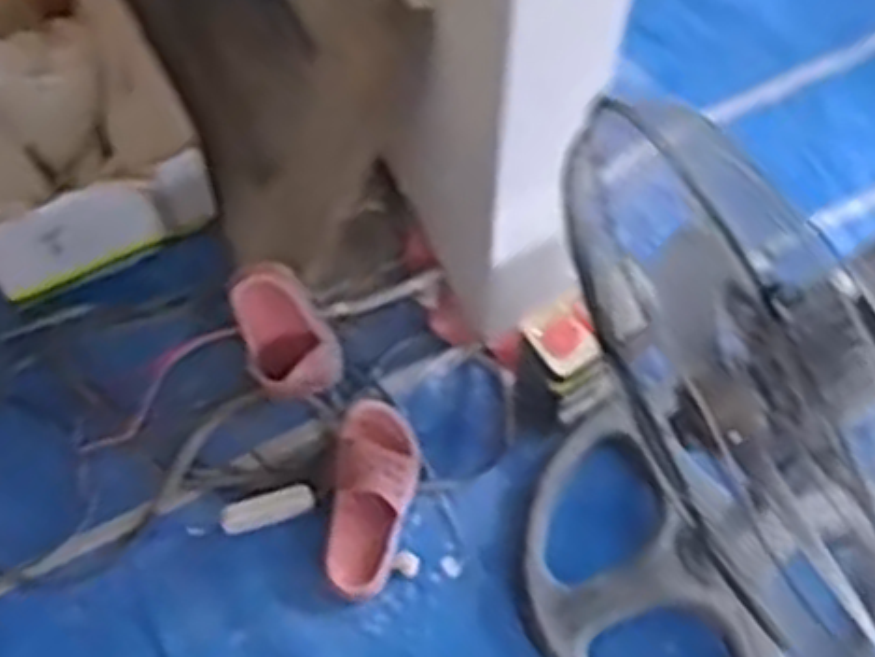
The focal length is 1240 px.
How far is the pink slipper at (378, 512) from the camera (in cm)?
160.4
